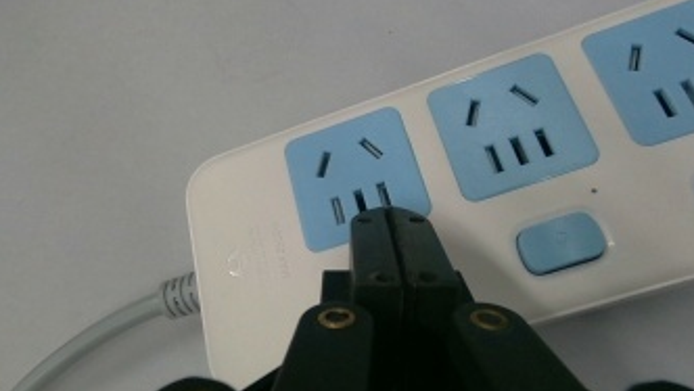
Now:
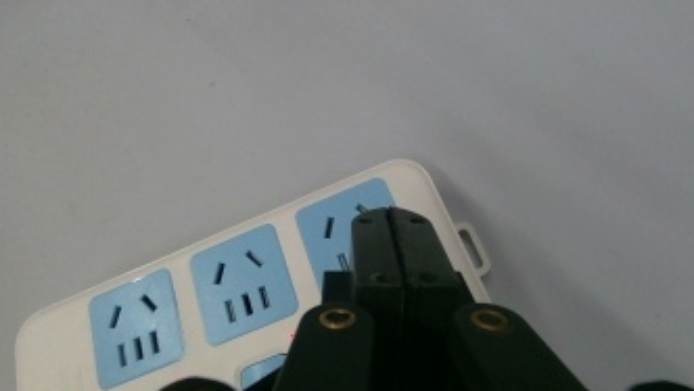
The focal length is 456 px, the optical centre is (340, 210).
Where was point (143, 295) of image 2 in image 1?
[361, 139]
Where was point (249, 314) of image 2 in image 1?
[524, 163]
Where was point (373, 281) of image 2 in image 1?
on the gripper
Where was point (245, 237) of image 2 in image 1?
[509, 68]
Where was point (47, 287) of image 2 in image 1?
[192, 151]
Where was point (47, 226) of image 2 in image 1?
[188, 84]
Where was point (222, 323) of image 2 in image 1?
[483, 173]
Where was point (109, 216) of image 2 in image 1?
[269, 72]
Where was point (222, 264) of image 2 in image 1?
[475, 102]
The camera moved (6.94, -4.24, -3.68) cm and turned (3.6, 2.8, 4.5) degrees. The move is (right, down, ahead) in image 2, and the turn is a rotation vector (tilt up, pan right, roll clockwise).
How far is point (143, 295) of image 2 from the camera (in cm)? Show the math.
In image 1: (361, 139)
Lens distortion: small
With the camera's turn undone = (361, 139) rotated by (-3.6, -2.8, -4.5) degrees = (334, 168)
Disparity in x = 334 - 143 = 191 px
Pixels from centre = 334 - 340 = -6 px
Depth = (focal length · move right - pixels from centre · move ahead) / disparity = (456 · 6.94 - (-6) · (-3.68)) / 191 = (3164.64 - 22.08) / 191 = 3142.56 / 191 = 16.5 cm
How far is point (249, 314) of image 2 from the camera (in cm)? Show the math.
In image 1: (524, 163)
Lens distortion: small
With the camera's turn undone = (524, 163) rotated by (-3.6, -2.8, -4.5) degrees = (495, 179)
Disparity in x = 495 - 249 = 246 px
Pixels from centre = 495 - 340 = 155 px
Depth = (focal length · move right - pixels from centre · move ahead) / disparity = (456 · 6.94 - 155 · (-3.68)) / 246 = (3164.64 - (-570.4)) / 246 = 3735.04 / 246 = 15.2 cm
